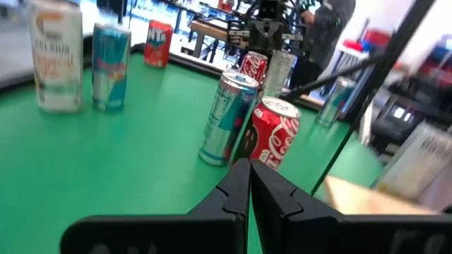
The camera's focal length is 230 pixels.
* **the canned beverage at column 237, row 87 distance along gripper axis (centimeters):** 20
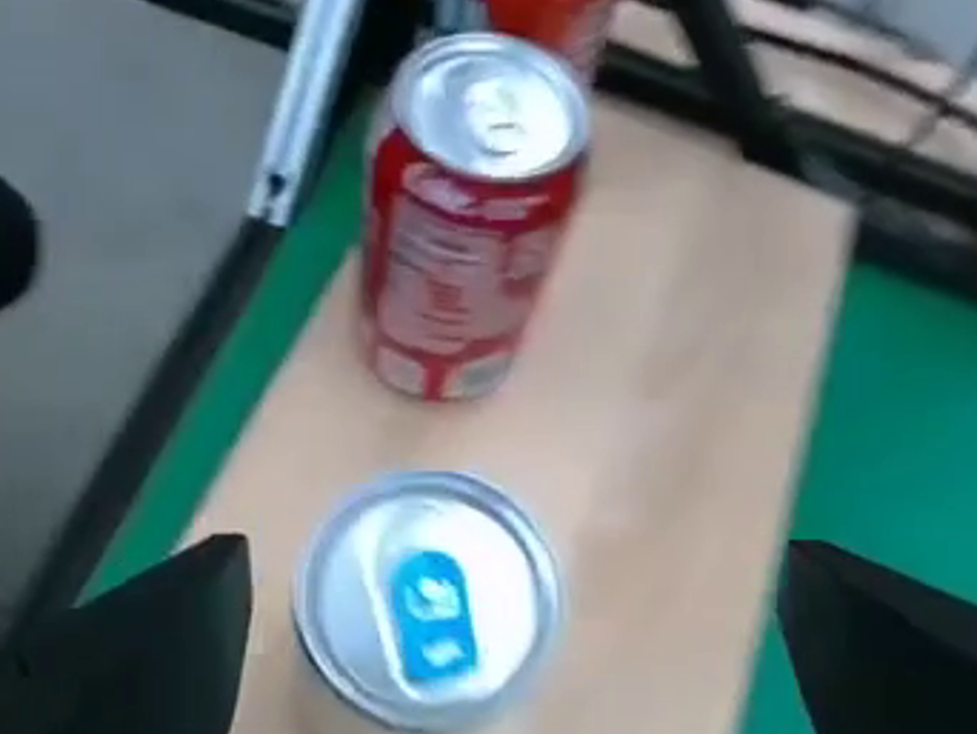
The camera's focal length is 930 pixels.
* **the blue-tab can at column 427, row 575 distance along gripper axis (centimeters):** 7
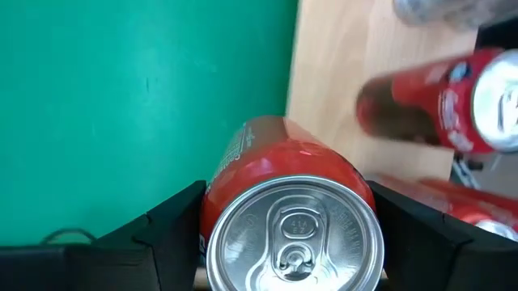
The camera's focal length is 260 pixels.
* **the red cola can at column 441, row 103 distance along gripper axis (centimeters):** 6
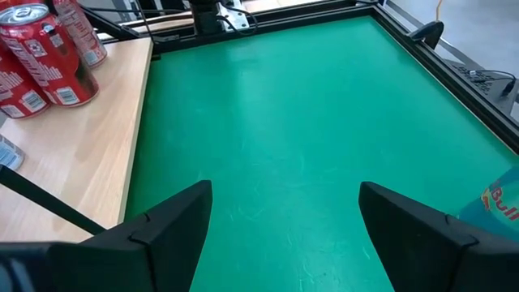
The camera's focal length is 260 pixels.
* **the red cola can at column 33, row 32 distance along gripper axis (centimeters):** 23
